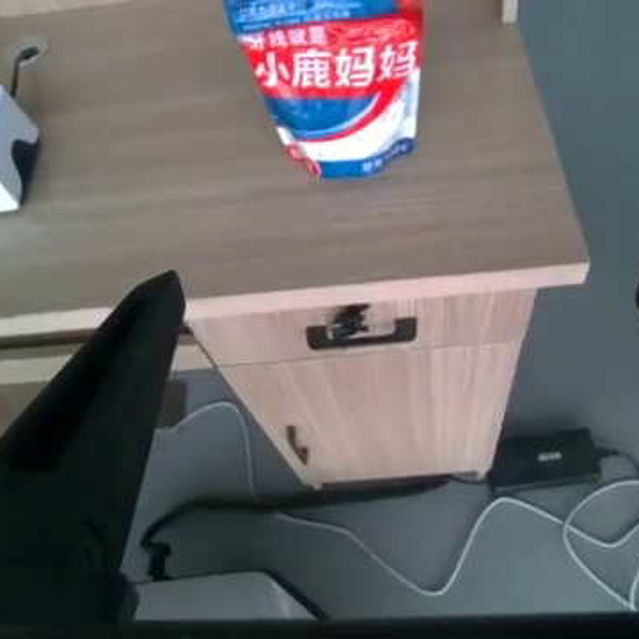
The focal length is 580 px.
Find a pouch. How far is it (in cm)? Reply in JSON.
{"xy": [329, 80], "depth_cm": 46.9}
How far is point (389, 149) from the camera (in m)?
0.52
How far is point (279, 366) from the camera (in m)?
0.63
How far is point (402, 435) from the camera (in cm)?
83.2
